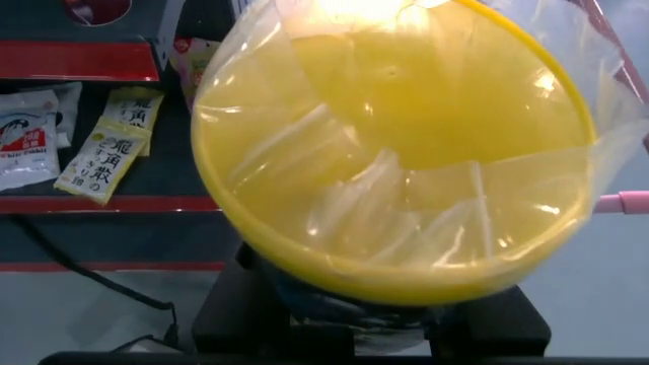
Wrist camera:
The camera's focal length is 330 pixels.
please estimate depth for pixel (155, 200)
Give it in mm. Roughly 745 mm
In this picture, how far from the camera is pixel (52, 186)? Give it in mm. Roughly 732 mm
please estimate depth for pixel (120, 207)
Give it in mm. Roughly 747 mm
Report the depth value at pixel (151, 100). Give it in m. Roughly 0.823 m
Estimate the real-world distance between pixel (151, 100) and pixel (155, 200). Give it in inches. Roughly 10.1 in
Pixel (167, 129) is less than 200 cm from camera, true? Yep
